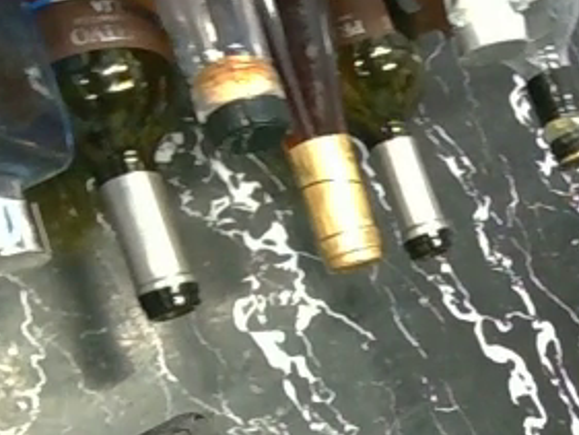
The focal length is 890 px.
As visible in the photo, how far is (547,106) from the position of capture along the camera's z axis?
0.498 metres

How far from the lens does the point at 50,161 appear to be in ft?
1.239

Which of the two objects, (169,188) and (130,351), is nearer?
(130,351)

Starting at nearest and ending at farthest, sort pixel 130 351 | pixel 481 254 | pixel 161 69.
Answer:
pixel 161 69, pixel 130 351, pixel 481 254

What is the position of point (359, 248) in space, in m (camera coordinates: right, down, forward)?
(0.034, 0.015, 0.425)

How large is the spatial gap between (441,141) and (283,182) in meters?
0.132

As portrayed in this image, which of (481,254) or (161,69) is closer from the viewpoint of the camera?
(161,69)

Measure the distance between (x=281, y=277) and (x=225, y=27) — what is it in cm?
26.3

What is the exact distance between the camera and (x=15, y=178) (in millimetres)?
370

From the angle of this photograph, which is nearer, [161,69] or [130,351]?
[161,69]

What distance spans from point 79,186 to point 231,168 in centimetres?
9.1

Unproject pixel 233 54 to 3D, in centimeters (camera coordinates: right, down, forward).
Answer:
(-1.7, -5.4, 32.2)

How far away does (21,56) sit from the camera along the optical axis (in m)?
0.385

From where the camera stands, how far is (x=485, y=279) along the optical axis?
0.624m

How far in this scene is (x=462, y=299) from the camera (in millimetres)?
611

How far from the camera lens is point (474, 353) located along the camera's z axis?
1.966ft

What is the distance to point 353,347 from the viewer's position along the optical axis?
0.568 m

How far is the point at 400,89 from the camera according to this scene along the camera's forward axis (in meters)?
0.530

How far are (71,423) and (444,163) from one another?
12.16 inches

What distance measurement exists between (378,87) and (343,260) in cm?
13.9

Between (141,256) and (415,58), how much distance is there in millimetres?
204

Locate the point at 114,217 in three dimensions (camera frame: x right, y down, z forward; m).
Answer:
(-0.080, 0.001, 0.455)

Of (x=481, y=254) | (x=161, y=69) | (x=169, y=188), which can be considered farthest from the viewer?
(x=481, y=254)
